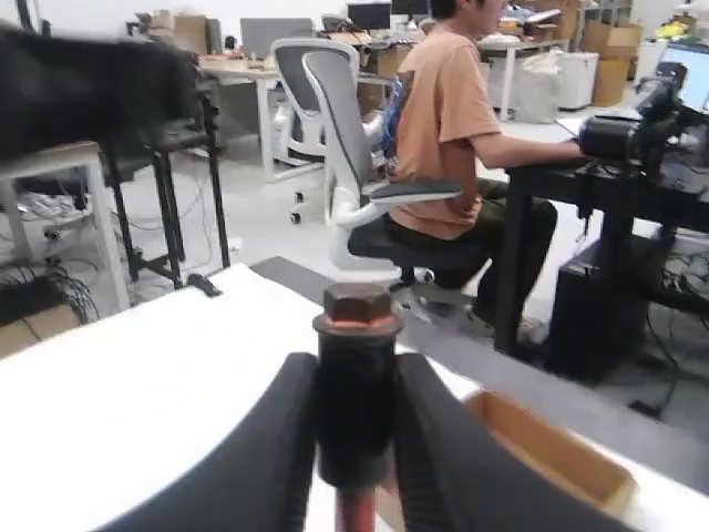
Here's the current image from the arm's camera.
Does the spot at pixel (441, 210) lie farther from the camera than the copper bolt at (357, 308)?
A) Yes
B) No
A)
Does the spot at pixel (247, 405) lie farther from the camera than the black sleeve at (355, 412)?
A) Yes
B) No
A)
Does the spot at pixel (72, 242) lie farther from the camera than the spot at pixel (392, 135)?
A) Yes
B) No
A)
